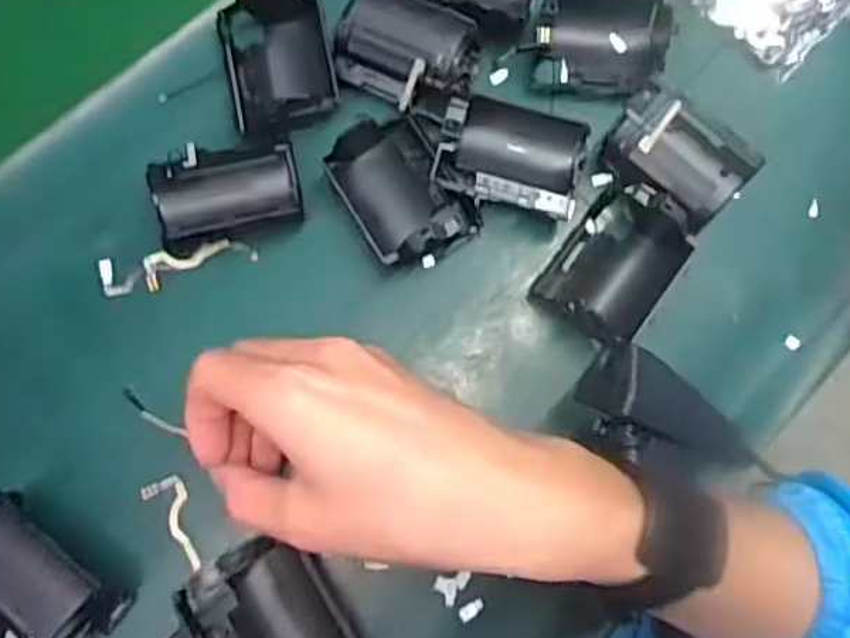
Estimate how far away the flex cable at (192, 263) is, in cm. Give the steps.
Endpoints: (99, 280), (257, 256)
Real size ≈ 7.9 cm
Apparent size = √((257 − 99)² + (280 − 256)²) = 160 px
Focal length ≈ 810 px
Distance = focal length × real size ÷ apparent size = 810 × 7.9 ÷ 160 = 40.0 cm
